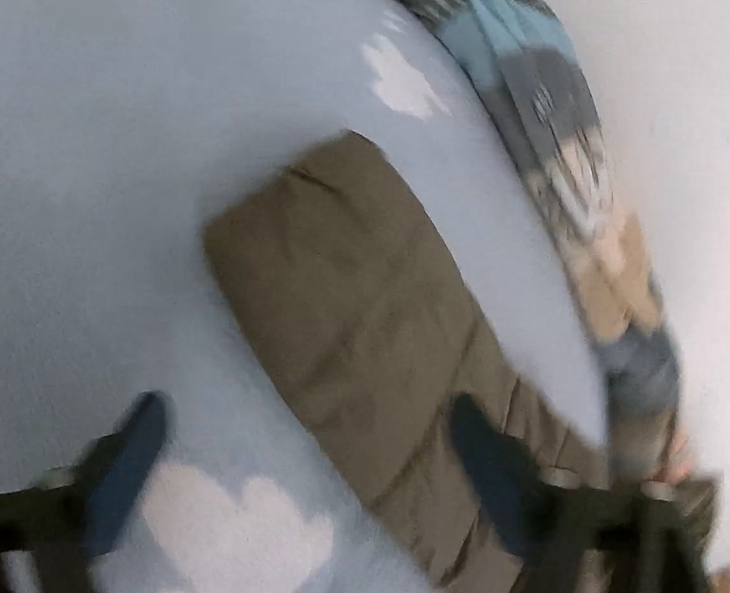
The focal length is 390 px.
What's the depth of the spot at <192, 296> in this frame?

15.4 cm

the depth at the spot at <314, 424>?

16.4 cm

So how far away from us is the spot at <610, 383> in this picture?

57.7 cm

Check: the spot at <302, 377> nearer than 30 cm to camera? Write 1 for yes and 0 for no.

1

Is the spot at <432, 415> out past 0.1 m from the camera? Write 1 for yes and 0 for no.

1

